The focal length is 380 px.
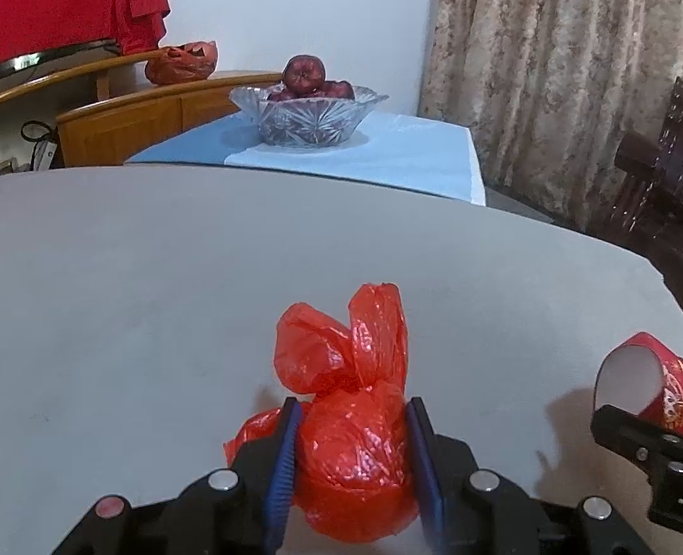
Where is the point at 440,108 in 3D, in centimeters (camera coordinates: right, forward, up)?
(62.1, 224.5, 109.9)

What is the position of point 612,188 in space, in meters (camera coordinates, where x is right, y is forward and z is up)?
(1.345, 1.534, 0.487)

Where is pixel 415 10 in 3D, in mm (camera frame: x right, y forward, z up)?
(444, 1969, 1713)

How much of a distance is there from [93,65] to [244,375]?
1109 mm

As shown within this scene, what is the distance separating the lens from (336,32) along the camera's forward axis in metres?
1.741

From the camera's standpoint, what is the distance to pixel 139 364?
0.671 ft

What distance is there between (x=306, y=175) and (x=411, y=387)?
340mm

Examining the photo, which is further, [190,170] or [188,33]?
[188,33]

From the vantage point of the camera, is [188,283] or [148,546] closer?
[148,546]

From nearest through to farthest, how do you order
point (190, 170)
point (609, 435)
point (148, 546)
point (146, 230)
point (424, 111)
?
point (148, 546) < point (609, 435) < point (146, 230) < point (190, 170) < point (424, 111)

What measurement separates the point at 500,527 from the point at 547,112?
217.1 centimetres

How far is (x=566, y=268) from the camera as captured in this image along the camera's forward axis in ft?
1.083

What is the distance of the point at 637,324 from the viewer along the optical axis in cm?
26.3

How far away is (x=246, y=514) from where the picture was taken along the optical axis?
65 millimetres

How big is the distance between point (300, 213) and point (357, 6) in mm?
1966

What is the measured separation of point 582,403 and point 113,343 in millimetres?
302

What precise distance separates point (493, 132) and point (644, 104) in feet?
3.033

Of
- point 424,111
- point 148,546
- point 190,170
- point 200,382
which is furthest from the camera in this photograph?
point 424,111

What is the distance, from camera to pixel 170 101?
3.365 ft

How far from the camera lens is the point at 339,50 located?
181.7 centimetres

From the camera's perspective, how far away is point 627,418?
0.120 meters

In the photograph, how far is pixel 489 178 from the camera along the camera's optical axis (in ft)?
7.003

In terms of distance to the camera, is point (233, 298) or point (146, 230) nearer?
point (233, 298)
